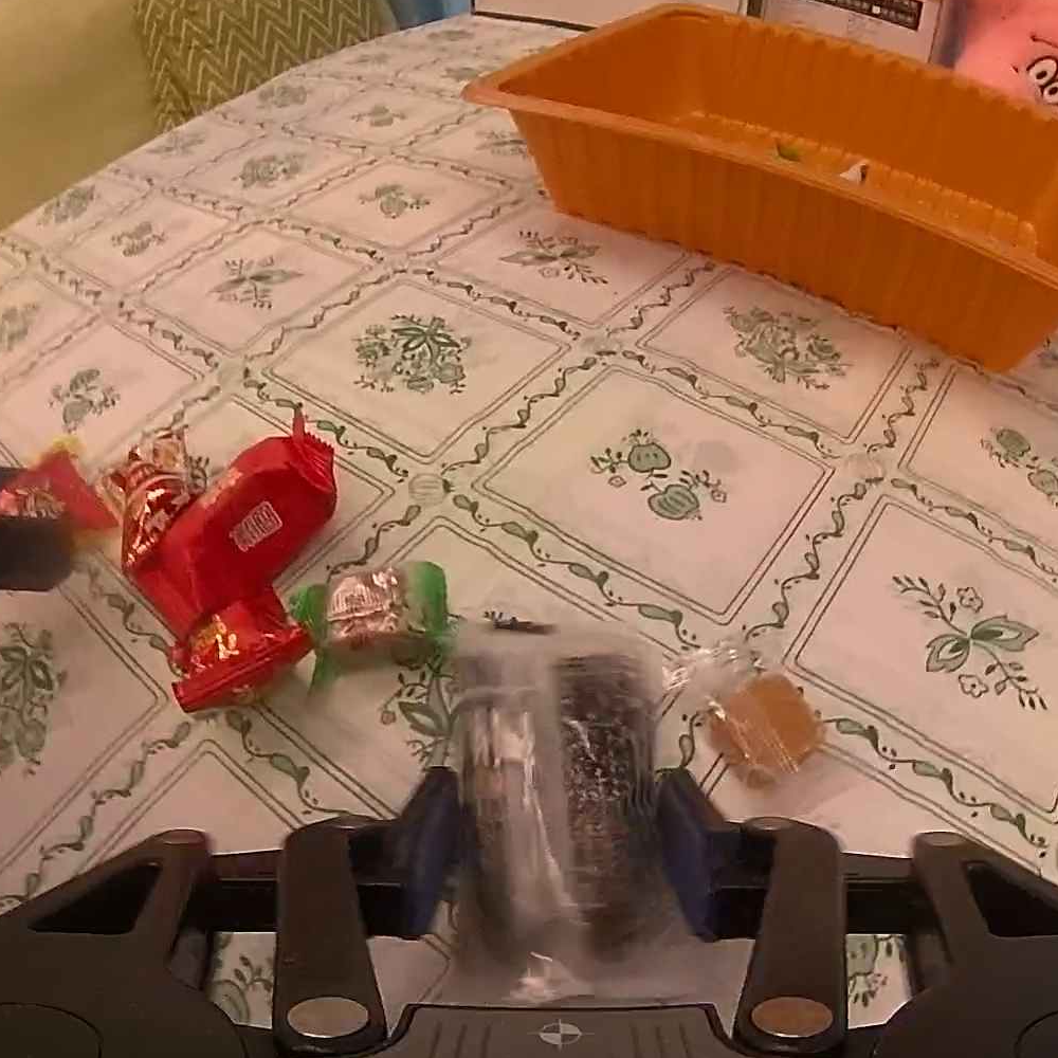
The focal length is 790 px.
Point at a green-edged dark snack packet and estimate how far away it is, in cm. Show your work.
Location: (393, 609)
Endpoints: (360, 570), (387, 659)
Apparent size = sqrt((387 - 360)^2 + (659 - 570)^2) = 93 px
Real size: about 2.3 cm
Distance from the camera = focal length * real size / apparent size = 790 * 2.3 / 93 = 19.5 cm
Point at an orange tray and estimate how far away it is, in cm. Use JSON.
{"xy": [698, 147], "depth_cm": 24.1}
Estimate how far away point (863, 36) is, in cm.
43.7
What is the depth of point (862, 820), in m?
0.165
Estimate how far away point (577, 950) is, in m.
0.118
